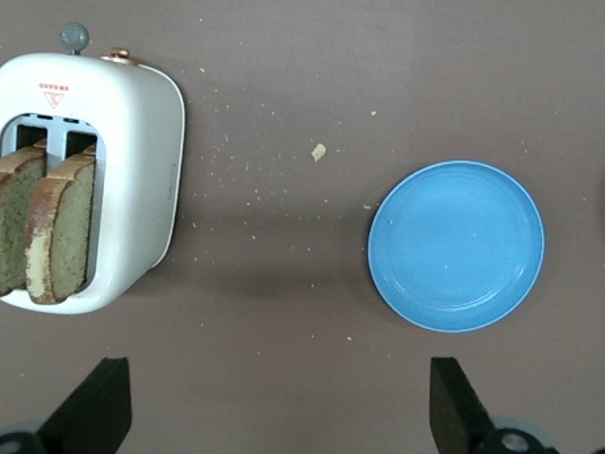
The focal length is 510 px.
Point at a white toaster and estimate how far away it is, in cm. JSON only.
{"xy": [132, 149], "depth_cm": 42.6}
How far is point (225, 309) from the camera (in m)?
0.60
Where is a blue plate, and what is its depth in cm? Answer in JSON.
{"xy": [455, 244], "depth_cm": 59.0}
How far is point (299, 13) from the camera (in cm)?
56.0
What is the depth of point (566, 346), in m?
0.61
